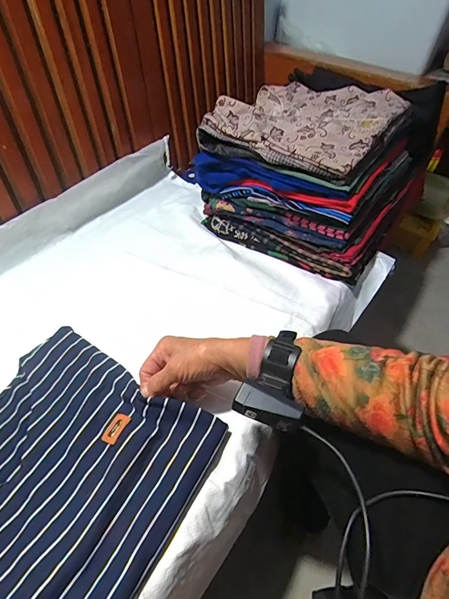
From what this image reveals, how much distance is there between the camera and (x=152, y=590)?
1.118ft

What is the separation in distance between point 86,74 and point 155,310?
1.382 feet

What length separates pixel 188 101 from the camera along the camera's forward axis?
858 millimetres

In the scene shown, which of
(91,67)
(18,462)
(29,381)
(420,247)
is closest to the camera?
(18,462)

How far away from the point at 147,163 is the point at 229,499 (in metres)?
0.659

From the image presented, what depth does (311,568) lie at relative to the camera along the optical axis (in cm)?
68.2

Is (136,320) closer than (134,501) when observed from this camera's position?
No

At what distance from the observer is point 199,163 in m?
0.709

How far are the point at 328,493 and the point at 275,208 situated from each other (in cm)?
44.8

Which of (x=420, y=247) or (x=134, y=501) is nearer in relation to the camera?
(x=134, y=501)

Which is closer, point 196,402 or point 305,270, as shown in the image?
point 196,402

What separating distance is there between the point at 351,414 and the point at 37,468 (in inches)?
13.31

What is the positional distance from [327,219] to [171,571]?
519 millimetres

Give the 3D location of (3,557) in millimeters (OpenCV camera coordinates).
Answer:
(-207, 242, 346)

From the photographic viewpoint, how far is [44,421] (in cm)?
43.5

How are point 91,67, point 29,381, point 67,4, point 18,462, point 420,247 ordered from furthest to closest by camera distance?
1. point 420,247
2. point 91,67
3. point 67,4
4. point 29,381
5. point 18,462

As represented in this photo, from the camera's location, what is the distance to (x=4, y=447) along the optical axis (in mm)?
414

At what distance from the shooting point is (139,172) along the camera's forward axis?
0.779 meters

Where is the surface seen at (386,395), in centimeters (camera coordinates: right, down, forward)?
(15.4, 9.1, 35.1)

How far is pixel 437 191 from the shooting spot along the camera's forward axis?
1.221 metres

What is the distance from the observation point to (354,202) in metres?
0.576

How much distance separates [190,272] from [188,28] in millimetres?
554

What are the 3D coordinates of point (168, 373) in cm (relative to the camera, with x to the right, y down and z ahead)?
(-6.3, 8.3, 41.5)
